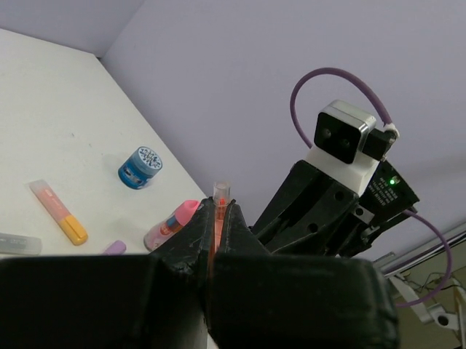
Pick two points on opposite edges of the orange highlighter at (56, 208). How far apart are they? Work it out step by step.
True size ≈ 12.4 cm
Edges: (34, 181), (83, 242)
Size in the image = √((83 - 34)² + (242 - 181)²) = 78 px
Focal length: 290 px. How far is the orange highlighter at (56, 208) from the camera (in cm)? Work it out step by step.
Depth = focal length · true size / size in the image = 290 · 12.4 / 78 = 46.1 cm
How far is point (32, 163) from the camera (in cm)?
45.6
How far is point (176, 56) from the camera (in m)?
0.83
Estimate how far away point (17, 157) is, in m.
0.44
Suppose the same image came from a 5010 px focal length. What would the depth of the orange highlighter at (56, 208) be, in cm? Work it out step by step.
Depth = focal length · true size / size in the image = 5010 · 12.4 / 78 = 796.5 cm
